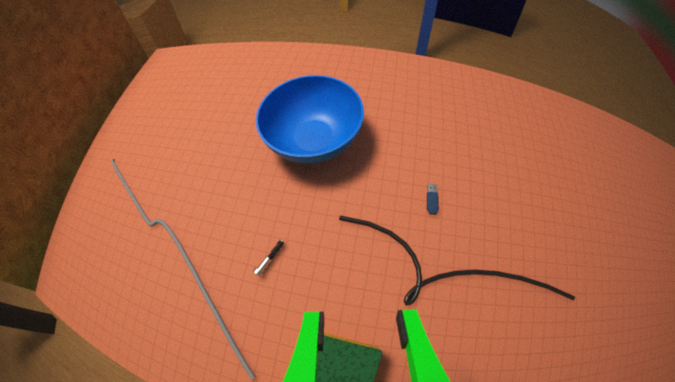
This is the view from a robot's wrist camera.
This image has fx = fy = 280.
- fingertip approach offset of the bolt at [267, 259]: 160 mm
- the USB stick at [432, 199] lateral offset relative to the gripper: right 105 mm
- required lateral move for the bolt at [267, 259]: left
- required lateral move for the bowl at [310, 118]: left
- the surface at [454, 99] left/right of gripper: right
